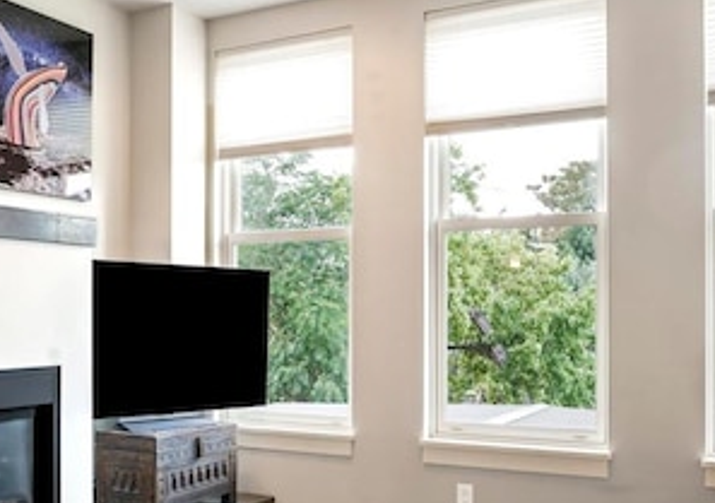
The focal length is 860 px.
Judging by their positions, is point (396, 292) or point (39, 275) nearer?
point (39, 275)

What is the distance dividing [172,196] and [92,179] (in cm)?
37

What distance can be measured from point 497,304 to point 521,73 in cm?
98

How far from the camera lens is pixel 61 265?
3.20 m

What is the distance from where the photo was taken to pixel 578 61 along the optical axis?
3.65 metres

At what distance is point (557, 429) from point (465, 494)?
48cm

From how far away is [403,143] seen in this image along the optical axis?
12.9ft

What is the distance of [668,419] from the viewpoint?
11.0ft

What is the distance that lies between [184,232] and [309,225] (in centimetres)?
61

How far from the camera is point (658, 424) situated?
3359mm

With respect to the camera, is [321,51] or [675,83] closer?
[675,83]

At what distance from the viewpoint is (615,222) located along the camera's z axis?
138 inches

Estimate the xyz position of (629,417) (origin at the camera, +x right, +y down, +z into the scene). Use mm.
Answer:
(1064, 657, 3412)

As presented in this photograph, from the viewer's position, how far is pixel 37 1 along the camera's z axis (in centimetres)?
371

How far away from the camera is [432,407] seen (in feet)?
12.5

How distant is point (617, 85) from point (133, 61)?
2.24 metres

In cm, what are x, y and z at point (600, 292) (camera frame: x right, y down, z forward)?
(98, 17, 355)

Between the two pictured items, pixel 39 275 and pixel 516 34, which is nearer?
pixel 39 275

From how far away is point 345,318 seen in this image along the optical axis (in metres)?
4.04

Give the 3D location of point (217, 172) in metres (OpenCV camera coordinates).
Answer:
(-0.71, -0.39, 4.37)

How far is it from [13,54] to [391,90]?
1609 millimetres
